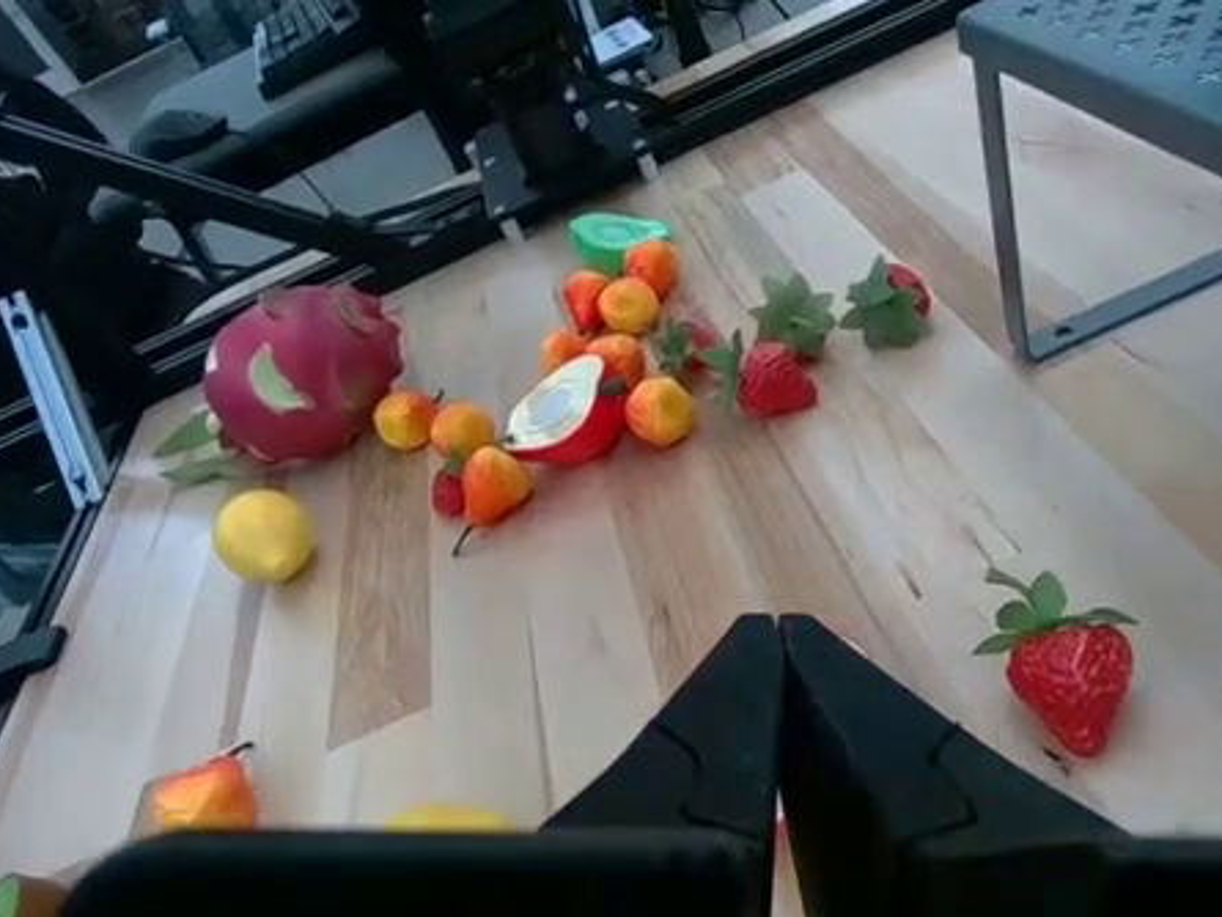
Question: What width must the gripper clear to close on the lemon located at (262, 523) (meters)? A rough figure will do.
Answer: 0.04 m.

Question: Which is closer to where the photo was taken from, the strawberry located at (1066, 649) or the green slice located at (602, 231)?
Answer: The strawberry.

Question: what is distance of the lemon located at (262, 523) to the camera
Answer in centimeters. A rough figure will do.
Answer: 41 cm.

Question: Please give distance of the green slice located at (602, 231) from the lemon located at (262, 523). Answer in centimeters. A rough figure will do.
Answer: 25 cm.

